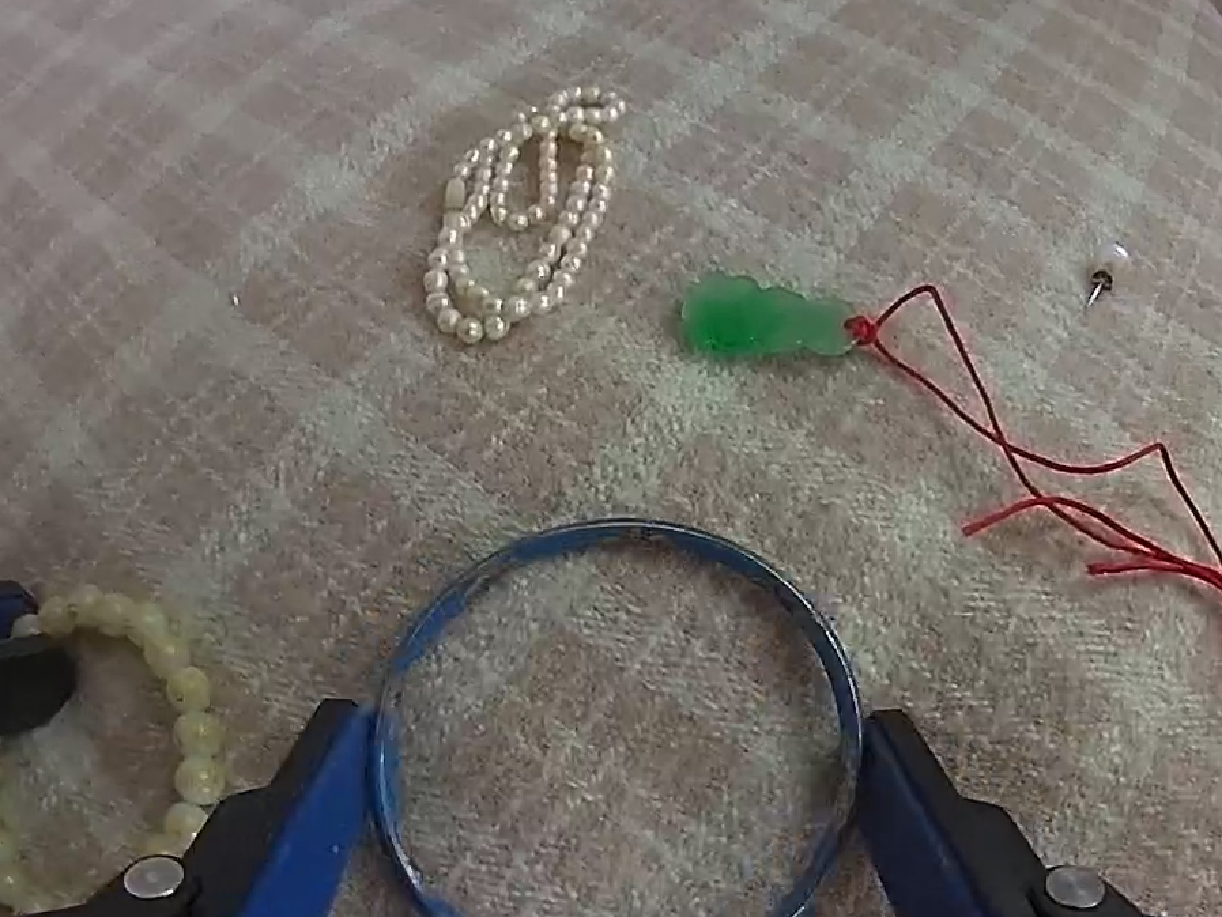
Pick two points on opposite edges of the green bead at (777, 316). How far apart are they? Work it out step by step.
Real size ~ 3.0 cm
Edges: (682, 316), (849, 316)
Apparent size = 849 - 682 = 167 px
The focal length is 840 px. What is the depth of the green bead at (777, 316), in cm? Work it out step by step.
Distance = focal length * real size / apparent size = 840 * 3.0 / 167 = 15.1 cm
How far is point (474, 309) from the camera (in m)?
0.15
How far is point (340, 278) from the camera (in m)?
0.15
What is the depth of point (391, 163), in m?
0.17
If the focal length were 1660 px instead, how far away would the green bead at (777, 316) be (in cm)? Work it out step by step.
Distance = focal length * real size / apparent size = 1660 * 3.0 / 167 = 29.8 cm
